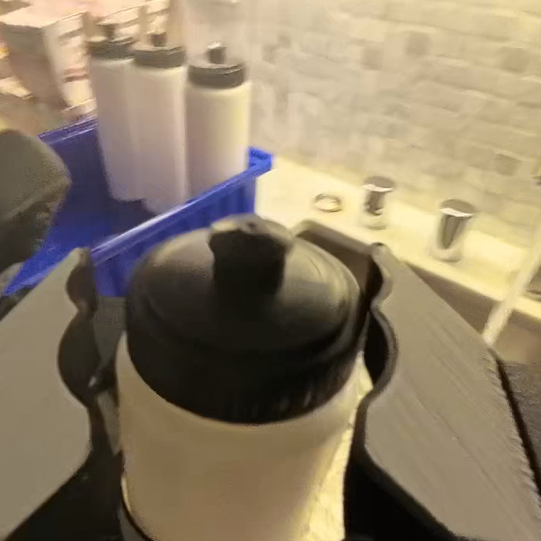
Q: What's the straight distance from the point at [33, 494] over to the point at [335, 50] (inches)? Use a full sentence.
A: distance from the point at [33, 494] to the point at [335, 50] is roughly 27.4 inches
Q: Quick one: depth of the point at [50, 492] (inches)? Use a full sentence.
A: The z-distance from the camera to the point at [50, 492] is 2.5 inches.
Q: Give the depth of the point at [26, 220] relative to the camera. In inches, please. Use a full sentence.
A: The point at [26, 220] has a depth from the camera of 5.3 inches.
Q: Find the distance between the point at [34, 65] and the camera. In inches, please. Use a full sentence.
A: In camera coordinates, the point at [34, 65] has a depth of 25.2 inches.
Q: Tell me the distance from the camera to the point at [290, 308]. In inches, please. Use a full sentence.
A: In this image, the depth of the point at [290, 308] is roughly 4.5 inches.
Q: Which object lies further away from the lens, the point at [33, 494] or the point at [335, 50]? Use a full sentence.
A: Depth comparison of the point at [33, 494] and the point at [335, 50]: the farther is the point at [335, 50].
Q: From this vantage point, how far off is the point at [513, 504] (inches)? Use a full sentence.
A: The z-distance from the camera to the point at [513, 504] is 2.6 inches.
